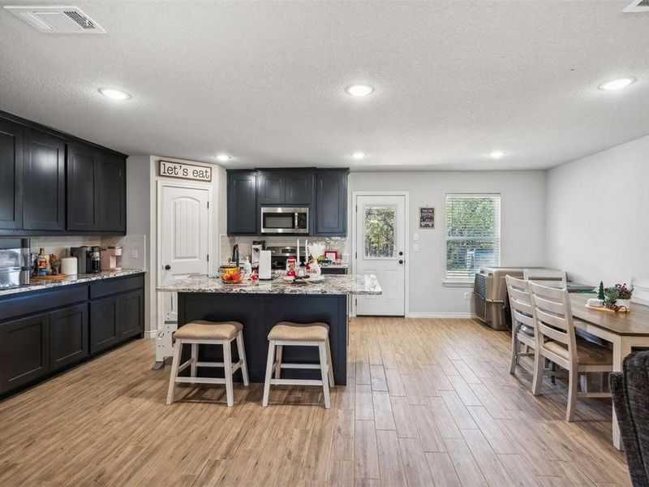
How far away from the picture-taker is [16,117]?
3.17m

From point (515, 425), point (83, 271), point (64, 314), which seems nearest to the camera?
point (515, 425)

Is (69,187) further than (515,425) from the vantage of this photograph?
Yes

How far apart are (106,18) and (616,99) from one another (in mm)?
3382

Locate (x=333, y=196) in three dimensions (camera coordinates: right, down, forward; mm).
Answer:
(143, -728, 5370)

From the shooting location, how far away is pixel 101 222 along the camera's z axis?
14.0 feet

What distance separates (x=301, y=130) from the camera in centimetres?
346

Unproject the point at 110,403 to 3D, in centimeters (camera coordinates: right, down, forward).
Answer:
(-170, 128, 283)

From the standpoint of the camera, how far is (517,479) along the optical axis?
72.8 inches

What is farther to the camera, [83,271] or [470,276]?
[470,276]

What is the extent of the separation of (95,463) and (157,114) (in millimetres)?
2611

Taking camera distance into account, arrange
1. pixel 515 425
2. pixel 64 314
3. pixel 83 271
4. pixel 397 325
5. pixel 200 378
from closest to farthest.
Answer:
pixel 515 425 < pixel 200 378 < pixel 64 314 < pixel 83 271 < pixel 397 325

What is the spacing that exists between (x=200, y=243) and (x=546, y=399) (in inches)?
178

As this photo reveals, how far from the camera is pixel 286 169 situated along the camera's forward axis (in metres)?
5.41

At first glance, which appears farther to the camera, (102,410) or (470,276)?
(470,276)

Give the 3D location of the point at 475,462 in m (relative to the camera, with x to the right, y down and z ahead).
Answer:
(0.90, 1.30, 2.00)

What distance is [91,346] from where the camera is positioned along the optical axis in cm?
377

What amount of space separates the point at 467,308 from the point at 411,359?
231 centimetres

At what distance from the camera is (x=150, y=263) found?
183 inches

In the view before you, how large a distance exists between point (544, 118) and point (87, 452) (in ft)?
14.0

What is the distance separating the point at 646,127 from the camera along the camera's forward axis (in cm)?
317

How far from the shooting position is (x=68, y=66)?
2.22m

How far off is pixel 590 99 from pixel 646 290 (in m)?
1.70
